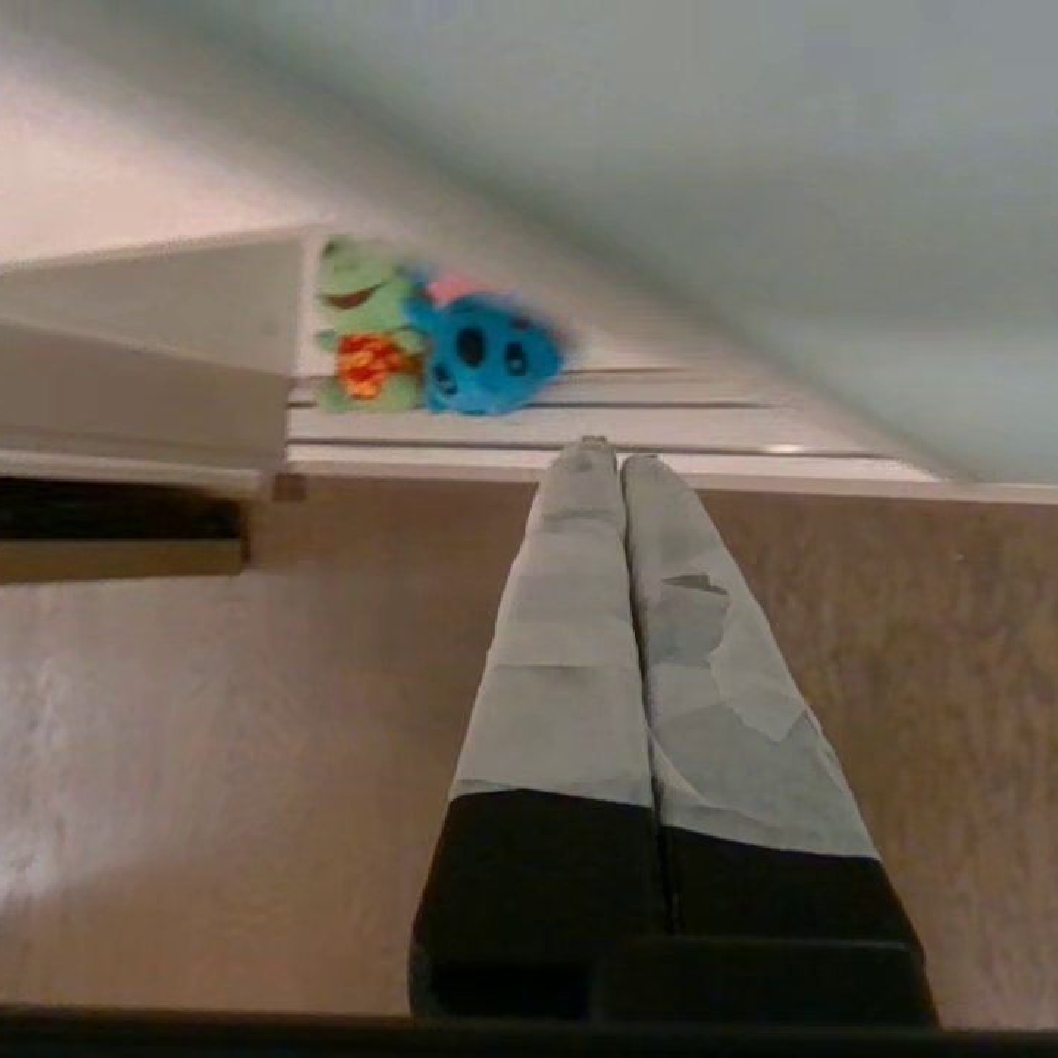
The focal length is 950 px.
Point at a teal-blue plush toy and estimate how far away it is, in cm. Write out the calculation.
Position in the image: (492, 365)
Edge pixels: (430, 359), (560, 349)
Apparent size = √((560 - 430)² + (359 - 349)²) = 130 px
Actual size ≈ 11.7 cm
Depth = focal length × actual size / apparent size = 950 × 11.7 / 130 = 85.5 cm
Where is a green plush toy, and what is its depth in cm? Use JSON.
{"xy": [368, 288], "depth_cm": 90.6}
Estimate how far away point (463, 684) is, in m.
1.040
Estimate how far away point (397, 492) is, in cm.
108.4
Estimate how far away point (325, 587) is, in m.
1.132
